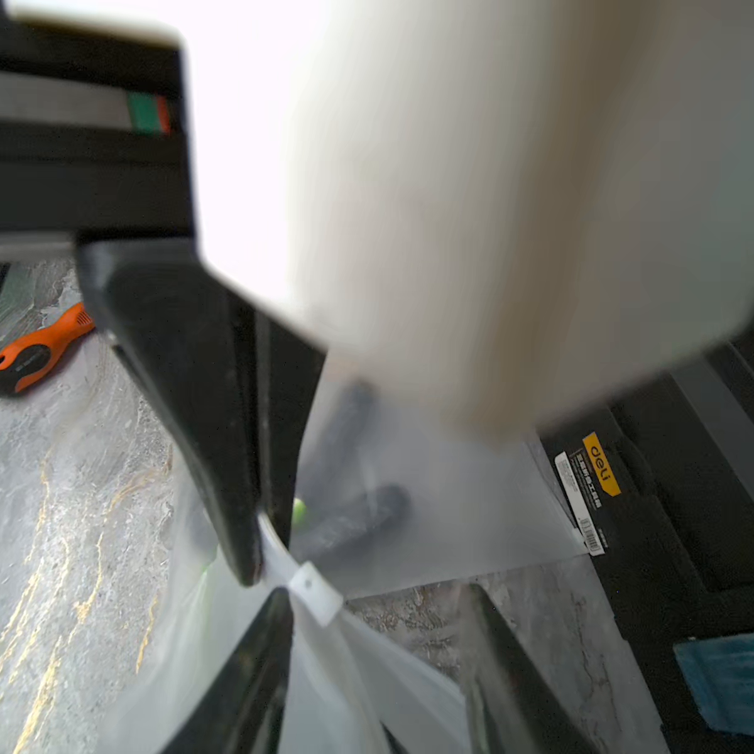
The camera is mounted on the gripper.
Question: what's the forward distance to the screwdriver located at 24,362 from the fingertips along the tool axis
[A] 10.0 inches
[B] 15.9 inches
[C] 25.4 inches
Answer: [A]

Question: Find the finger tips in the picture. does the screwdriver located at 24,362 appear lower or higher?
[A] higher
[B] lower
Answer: [A]

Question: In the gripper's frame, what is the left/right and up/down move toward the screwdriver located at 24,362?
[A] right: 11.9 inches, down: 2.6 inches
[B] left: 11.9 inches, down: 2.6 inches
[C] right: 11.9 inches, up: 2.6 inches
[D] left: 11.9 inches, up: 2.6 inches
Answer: [B]

